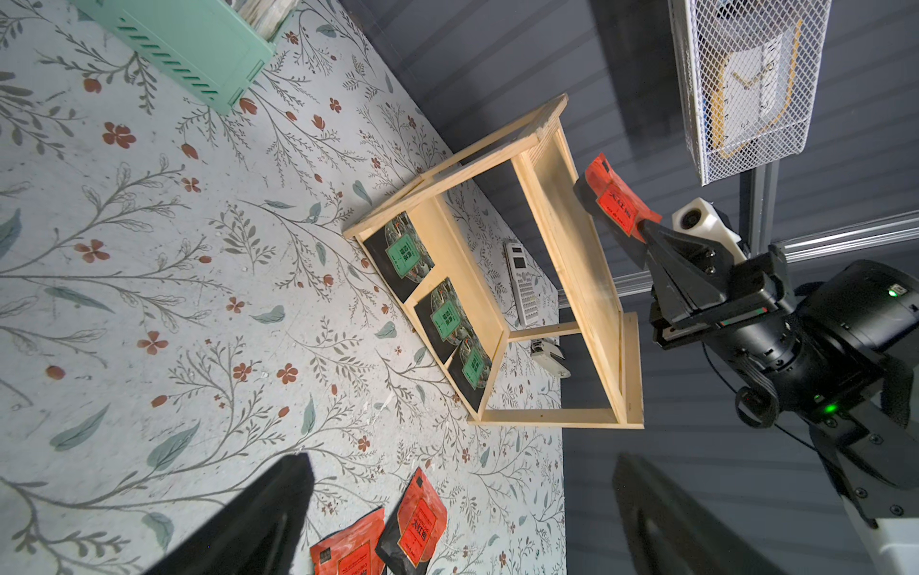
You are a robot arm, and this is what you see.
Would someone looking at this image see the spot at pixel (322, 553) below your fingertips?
yes
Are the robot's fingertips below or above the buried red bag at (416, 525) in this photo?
above
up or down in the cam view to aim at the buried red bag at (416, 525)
down
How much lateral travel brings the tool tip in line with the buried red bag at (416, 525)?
4.7 cm to the left
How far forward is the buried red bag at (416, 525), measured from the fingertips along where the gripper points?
~14.4 cm
